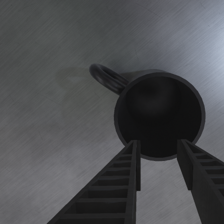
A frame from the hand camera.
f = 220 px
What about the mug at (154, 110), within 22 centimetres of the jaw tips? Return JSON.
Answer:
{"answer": true}
